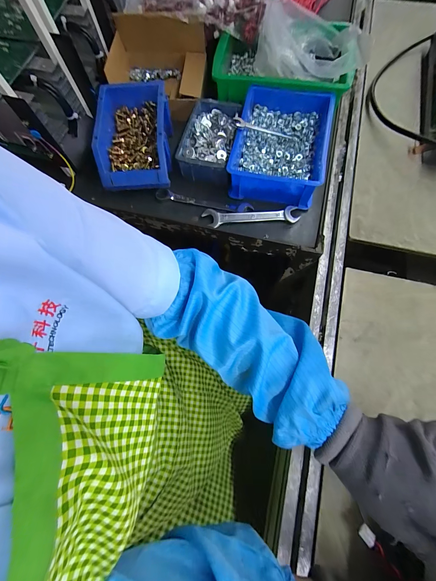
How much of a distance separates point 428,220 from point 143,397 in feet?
1.637

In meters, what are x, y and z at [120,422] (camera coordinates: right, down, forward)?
(-0.081, 0.109, 0.201)

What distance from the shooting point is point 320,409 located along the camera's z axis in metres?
0.223

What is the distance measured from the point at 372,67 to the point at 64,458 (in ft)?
2.593

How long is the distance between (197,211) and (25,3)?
34.7 centimetres

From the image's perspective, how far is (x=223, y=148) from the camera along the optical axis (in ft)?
1.343

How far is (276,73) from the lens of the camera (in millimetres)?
406

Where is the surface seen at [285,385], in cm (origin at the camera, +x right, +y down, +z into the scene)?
(6.7, 9.6, 24.3)

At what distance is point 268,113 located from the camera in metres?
0.441

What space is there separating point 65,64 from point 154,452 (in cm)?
60.7

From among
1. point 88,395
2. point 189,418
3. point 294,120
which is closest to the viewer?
point 88,395

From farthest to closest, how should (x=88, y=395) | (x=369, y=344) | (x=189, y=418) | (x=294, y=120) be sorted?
1. (x=294, y=120)
2. (x=189, y=418)
3. (x=369, y=344)
4. (x=88, y=395)

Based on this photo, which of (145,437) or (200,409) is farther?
(200,409)

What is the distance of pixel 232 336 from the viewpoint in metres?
0.246

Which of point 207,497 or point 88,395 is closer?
point 88,395

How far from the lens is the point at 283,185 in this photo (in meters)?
0.383

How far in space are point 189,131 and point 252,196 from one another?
0.534ft

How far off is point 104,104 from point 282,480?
0.649m

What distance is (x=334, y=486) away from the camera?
11.82 inches

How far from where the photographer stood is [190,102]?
448 mm

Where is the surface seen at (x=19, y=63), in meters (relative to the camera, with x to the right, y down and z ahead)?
(-0.295, -0.337, 0.361)

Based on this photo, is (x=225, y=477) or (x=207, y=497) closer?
(x=207, y=497)

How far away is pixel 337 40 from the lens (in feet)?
1.340
